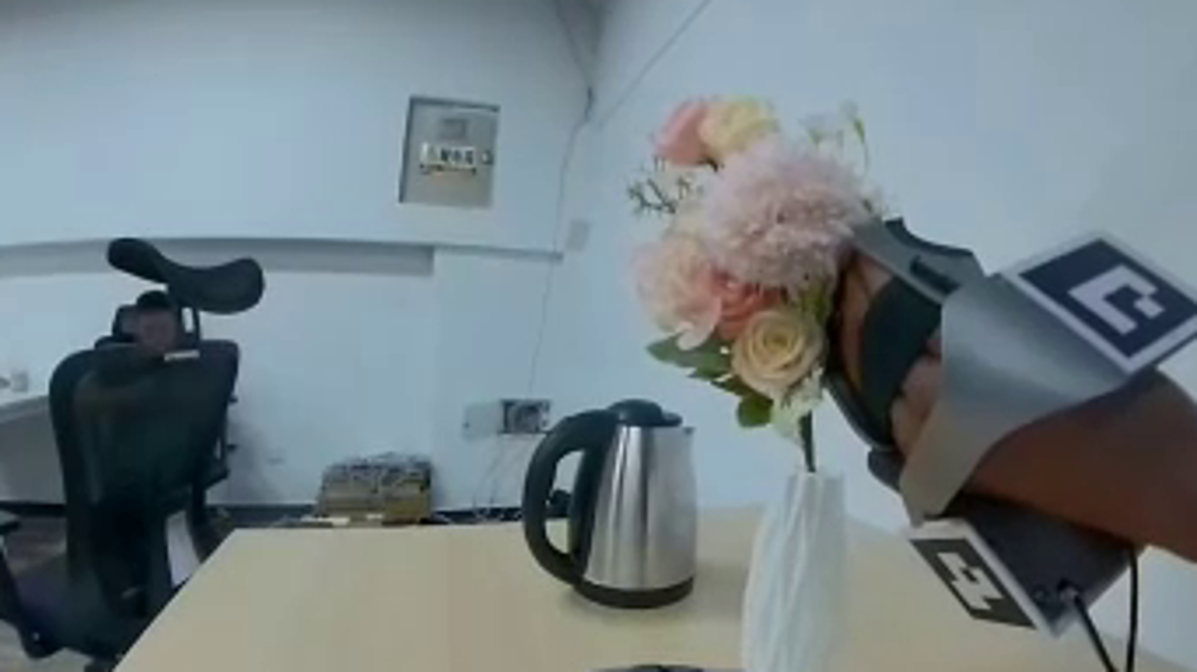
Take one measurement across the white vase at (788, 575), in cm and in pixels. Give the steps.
Real size ≈ 6.6 cm
Endpoints: (749, 572), (843, 581)
Size in the image = √((843 − 749)² + (581 − 572)²) = 94 px
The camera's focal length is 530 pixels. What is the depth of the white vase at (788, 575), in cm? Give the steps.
Distance = focal length × real size / size in the image = 530 × 6.6 / 94 = 37.2 cm
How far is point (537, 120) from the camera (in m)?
2.486
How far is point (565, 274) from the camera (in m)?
2.664
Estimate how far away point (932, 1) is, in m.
0.687
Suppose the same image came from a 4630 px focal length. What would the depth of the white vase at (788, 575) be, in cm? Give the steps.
Distance = focal length × real size / size in the image = 4630 × 6.6 / 94 = 325.1 cm
